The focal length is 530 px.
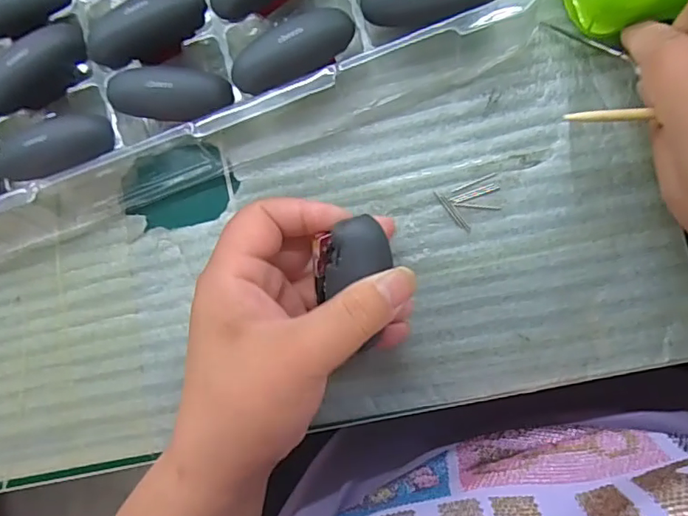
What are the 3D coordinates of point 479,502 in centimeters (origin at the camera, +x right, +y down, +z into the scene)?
(5.5, 9.9, 21.5)

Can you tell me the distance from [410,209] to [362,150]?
4.3cm

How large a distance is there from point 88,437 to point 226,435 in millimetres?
151

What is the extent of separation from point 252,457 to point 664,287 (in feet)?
0.71

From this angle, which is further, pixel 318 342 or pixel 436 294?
pixel 436 294

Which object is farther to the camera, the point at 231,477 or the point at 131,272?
the point at 131,272

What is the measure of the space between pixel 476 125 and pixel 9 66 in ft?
0.82

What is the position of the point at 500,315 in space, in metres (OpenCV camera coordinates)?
(0.082, 0.030, 0.279)

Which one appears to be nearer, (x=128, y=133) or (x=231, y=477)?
(x=231, y=477)

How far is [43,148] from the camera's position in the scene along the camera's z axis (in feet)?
0.91

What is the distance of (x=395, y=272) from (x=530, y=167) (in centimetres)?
11.0

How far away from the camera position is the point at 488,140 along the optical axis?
0.940ft

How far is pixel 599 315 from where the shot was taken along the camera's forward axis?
273 millimetres

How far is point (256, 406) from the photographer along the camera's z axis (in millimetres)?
203

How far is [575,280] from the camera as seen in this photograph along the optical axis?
275 mm

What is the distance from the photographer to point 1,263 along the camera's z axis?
0.32 meters

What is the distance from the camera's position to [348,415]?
0.945ft

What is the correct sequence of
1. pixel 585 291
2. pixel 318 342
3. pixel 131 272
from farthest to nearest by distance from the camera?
pixel 131 272 → pixel 585 291 → pixel 318 342

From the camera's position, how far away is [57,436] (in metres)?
0.31

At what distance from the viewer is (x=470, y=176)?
28.8 centimetres

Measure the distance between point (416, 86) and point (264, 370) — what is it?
17.8cm

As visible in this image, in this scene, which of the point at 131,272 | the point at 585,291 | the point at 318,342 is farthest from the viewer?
the point at 131,272

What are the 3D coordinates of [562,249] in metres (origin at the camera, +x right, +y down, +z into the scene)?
(0.113, -0.005, 0.276)
